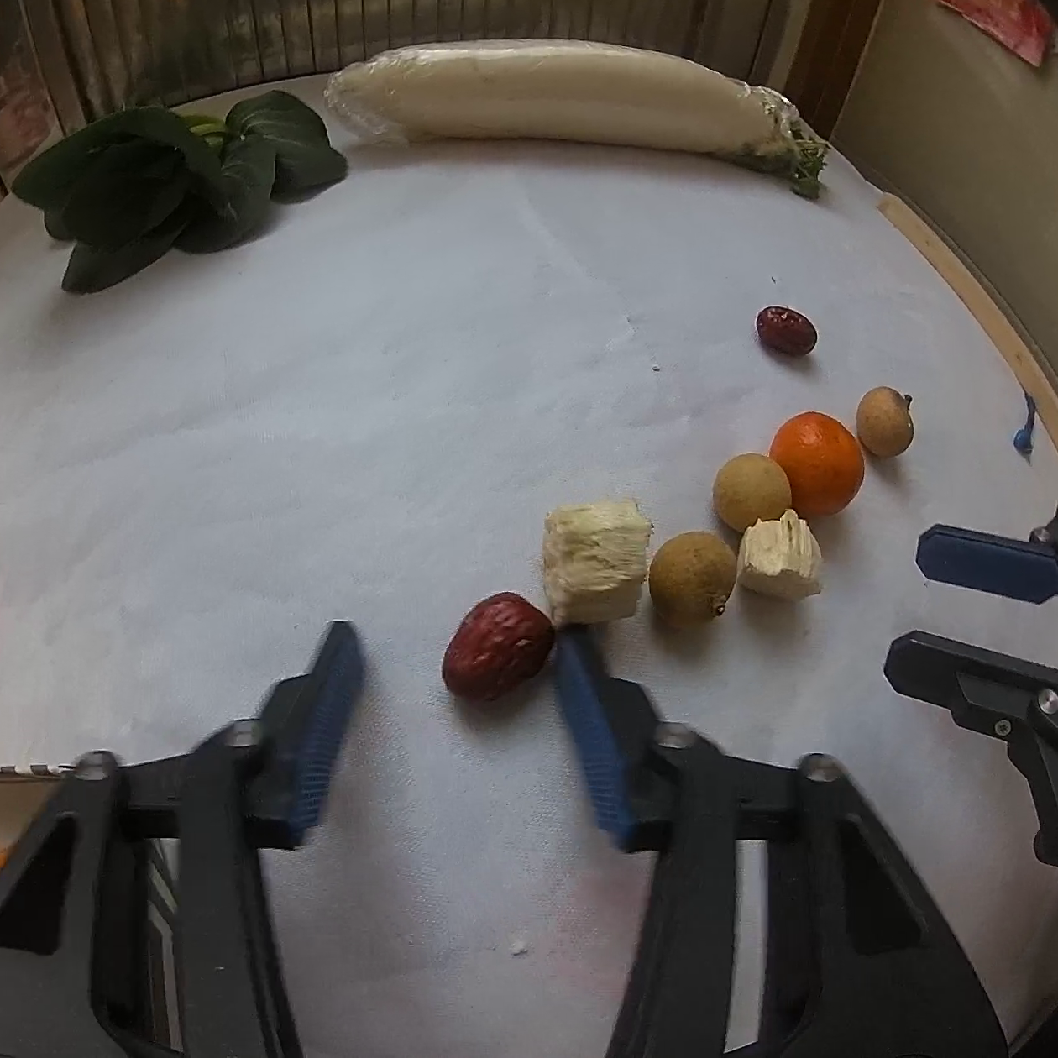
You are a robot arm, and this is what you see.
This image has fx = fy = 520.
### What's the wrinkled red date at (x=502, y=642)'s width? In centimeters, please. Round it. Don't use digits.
Two centimetres

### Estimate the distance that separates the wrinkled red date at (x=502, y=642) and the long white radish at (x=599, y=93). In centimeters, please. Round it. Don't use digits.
Twenty-nine centimetres

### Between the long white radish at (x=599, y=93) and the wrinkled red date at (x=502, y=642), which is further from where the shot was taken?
The long white radish

